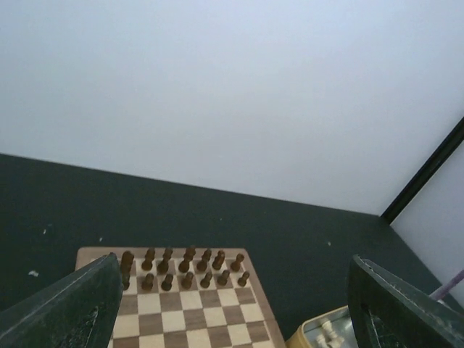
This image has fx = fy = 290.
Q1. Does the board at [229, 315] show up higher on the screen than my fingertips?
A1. no

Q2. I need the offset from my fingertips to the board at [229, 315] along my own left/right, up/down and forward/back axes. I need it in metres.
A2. left 0.009 m, then down 0.297 m, then forward 0.217 m

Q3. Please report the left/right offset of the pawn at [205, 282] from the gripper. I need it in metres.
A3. left 0.047 m

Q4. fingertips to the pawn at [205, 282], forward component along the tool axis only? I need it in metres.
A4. roughly 0.256 m

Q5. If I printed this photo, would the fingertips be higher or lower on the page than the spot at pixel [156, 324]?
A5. higher

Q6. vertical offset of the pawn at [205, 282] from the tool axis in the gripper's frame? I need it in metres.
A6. down 0.270 m

